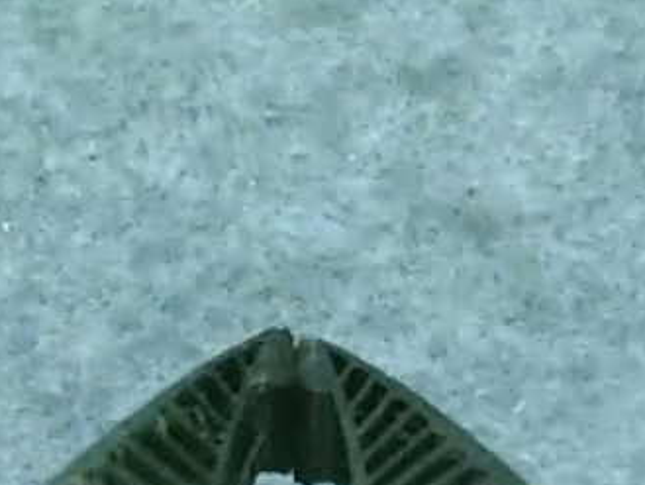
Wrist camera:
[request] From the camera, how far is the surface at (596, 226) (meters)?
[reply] Around 0.147m.
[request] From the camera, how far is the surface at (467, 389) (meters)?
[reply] Around 0.145m.
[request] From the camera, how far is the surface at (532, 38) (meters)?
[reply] Around 0.151m.
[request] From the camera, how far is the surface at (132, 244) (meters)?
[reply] Around 0.152m.
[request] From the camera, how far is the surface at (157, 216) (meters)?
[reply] Around 0.152m.
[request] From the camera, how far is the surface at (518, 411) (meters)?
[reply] Around 0.144m.
